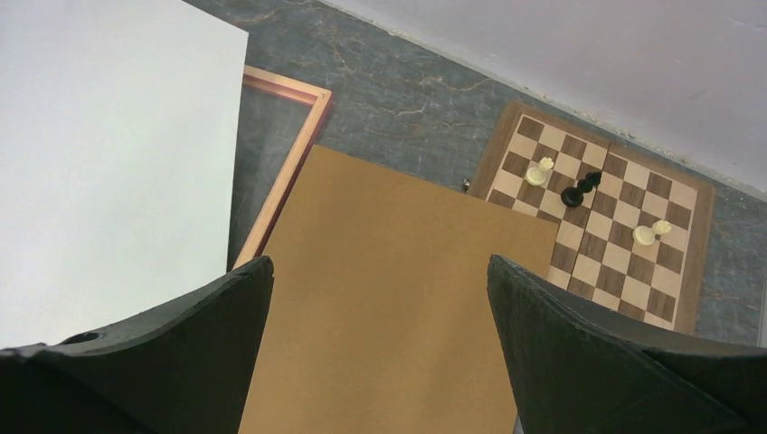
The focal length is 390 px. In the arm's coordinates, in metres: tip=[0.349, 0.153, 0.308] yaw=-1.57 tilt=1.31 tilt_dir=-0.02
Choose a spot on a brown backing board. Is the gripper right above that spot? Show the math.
Brown backing board: pixel (382, 362)
Going straight down, the gripper lands at: (362, 347)
Offset right in the picture ≈ 0.021 m
Offset up in the picture ≈ -0.015 m
Picture right, in the arm's axes = (cos(yaw), sin(yaw)) = (cos(-1.57), sin(-1.57)) = (0.001, -1.000)
Picture up, in the arm's axes = (-sin(yaw), cos(yaw)) = (1.000, 0.001)
Move = offset right · picture right + offset up · picture up = 0.021 · (0.001, -1.000) + (-0.015) · (1.000, 0.001) = (-0.015, -0.021) m
Goal = tip + move = (0.349, 0.153) + (-0.015, -0.021) = (0.334, 0.132) m
Length of the move = √((-0.015)² + (-0.021)²) = 0.026 m
Lined up (within 0.02 m)? 0.026 ≥ 0.02, so no
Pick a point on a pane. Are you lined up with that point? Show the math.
Pane: pixel (272, 117)
Going straight down, the gripper lands at: (362, 347)
Offset right in the picture ≈ -0.126 m
Offset up in the picture ≈ 0.293 m
Picture right, in the arm's axes = (cos(yaw), sin(yaw)) = (cos(-1.57), sin(-1.57)) = (0.001, -1.000)
Picture up, in the arm's axes = (-sin(yaw), cos(yaw)) = (1.000, 0.001)
Move = offset right · picture right + offset up · picture up = -0.126 · (0.001, -1.000) + 0.293 · (1.000, 0.001) = (0.293, 0.126) m
Goal = tip + move = (0.349, 0.153) + (0.293, 0.126) = (0.642, 0.279) m
Length of the move = √(0.293² + 0.126²) = 0.319 m
Lined up (within 0.02 m)? 0.319 ≥ 0.02, so no
